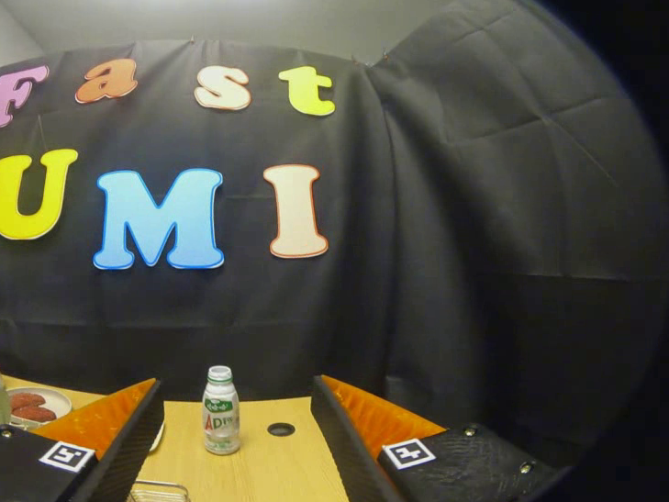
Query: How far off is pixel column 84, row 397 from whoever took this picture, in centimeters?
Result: Approximately 42.8cm
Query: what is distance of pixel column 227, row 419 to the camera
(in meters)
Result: Approximately 0.363m
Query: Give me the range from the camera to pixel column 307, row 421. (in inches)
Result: Approximately 21.0in
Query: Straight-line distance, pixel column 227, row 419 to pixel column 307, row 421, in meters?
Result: Approximately 0.233m
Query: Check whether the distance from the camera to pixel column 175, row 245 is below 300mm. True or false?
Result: False
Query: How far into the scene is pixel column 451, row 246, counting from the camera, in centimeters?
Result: Approximately 76.4cm
